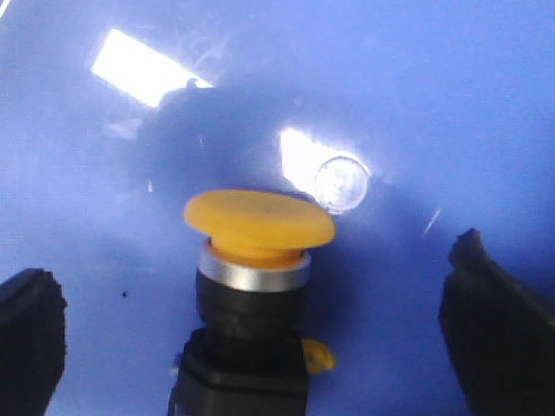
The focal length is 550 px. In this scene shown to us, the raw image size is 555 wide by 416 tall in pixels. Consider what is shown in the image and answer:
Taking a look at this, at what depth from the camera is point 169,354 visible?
166 millimetres

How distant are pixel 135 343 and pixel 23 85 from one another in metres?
0.081

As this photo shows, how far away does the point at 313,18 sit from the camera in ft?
0.505

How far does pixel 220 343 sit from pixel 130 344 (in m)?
0.041

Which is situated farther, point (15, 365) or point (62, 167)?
point (62, 167)

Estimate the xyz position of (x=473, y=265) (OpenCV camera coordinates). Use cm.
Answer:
(3.7, 1.1, 10.8)

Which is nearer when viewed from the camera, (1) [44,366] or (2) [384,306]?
(1) [44,366]

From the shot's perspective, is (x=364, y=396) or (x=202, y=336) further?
(x=364, y=396)

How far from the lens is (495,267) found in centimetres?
10.3

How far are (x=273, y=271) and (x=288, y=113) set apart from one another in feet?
0.162

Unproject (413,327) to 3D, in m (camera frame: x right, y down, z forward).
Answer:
(0.040, 0.035, 0.169)

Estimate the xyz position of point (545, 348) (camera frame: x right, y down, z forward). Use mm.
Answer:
(39, 21, 85)

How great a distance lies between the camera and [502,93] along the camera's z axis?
0.161 meters

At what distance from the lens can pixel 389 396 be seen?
17.2 centimetres

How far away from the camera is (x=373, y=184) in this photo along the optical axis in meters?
0.162

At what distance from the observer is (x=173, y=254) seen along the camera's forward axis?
161mm

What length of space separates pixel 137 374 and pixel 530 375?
11.4 centimetres

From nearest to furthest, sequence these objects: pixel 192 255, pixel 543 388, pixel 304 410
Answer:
pixel 543 388
pixel 304 410
pixel 192 255

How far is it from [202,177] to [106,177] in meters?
0.027

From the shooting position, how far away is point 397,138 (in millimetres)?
160

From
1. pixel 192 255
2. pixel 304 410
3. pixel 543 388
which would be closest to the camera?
pixel 543 388

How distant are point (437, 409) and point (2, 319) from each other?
133 millimetres

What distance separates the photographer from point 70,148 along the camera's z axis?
0.154 metres
